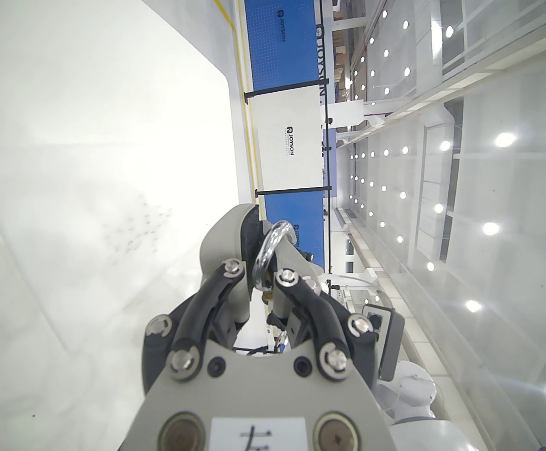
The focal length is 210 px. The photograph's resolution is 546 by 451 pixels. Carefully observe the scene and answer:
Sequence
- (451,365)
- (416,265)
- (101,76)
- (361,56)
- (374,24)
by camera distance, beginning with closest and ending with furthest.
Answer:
1. (101,76)
2. (451,365)
3. (416,265)
4. (374,24)
5. (361,56)

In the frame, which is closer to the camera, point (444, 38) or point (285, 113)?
point (285, 113)

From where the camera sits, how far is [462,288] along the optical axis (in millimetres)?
5823

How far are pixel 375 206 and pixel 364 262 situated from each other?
2.802 m

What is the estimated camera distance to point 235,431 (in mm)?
58

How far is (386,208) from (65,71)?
10200 mm

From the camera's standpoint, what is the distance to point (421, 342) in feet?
20.087

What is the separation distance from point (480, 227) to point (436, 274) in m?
1.972

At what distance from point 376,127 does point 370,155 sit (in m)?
1.309

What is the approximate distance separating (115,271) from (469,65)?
912.1 centimetres

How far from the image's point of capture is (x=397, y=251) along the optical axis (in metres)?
8.192

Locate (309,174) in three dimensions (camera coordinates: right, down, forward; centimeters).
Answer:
(67.0, -80.2, 313.2)

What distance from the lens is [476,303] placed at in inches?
209.48

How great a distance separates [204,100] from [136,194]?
0.312 m

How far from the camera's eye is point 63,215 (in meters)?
0.193

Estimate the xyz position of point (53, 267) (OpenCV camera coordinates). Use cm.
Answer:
(-20.4, 3.9, 18.4)

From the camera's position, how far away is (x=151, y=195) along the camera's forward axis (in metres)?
0.311

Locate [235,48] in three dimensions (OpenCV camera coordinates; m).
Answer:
(-0.419, -2.478, 2.728)

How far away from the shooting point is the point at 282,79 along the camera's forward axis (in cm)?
275.1

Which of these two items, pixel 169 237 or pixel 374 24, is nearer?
pixel 169 237

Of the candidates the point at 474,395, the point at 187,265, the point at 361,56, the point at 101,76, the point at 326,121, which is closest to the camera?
the point at 101,76

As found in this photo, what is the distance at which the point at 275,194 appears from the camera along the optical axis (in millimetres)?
3348

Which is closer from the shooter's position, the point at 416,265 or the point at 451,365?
the point at 451,365
